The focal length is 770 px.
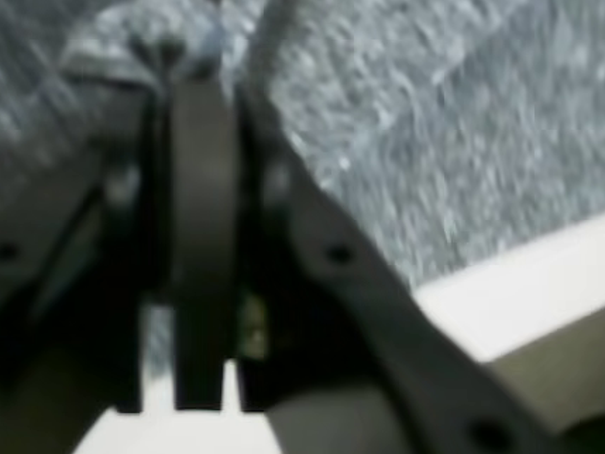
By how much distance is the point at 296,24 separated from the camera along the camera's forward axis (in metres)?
0.16

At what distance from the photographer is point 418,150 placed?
0.581 feet

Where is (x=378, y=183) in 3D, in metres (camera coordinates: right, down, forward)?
(0.016, -0.010, 0.177)

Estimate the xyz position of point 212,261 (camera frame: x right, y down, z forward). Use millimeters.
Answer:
(-11, 4, 94)

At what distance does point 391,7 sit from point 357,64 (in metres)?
0.01

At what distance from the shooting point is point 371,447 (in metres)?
0.07

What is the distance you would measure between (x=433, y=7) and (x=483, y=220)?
0.172 ft

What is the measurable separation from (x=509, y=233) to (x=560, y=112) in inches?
1.19

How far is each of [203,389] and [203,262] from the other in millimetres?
18

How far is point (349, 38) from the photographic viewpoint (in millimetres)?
158

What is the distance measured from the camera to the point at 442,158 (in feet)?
0.59

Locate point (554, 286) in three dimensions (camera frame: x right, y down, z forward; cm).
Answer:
(6.4, 1.5, 21.2)

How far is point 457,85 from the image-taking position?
0.17 m

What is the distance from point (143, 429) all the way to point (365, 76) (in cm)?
10.6

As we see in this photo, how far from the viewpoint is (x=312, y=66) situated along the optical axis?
15.8 centimetres

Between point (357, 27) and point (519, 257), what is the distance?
8.0 centimetres

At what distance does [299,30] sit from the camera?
156 mm

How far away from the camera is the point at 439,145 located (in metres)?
0.18

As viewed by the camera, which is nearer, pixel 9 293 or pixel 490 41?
pixel 9 293
